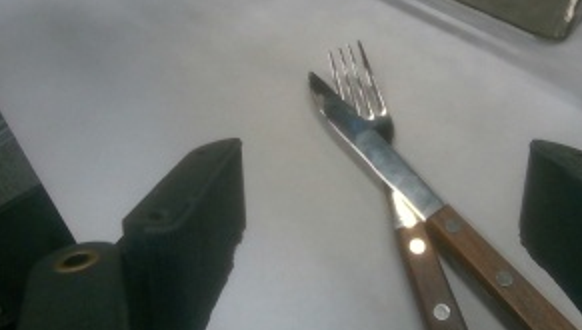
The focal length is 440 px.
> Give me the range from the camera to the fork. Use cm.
24.0
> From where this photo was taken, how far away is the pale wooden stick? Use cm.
pale wooden stick not visible
